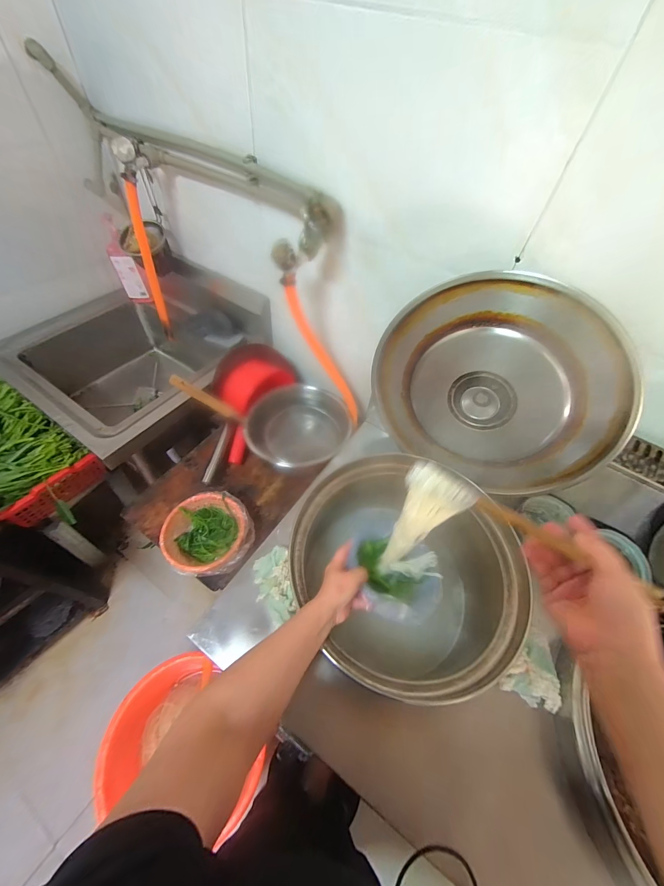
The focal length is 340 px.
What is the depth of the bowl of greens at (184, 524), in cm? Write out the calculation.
Endpoints: (159, 534), (254, 534)
True span ≈ 21.7 cm
Apparent span = 254 − 159 = 95 px
Depth = focal length × true span ÷ apparent span = 340 × 21.7 ÷ 95 = 77.7 cm
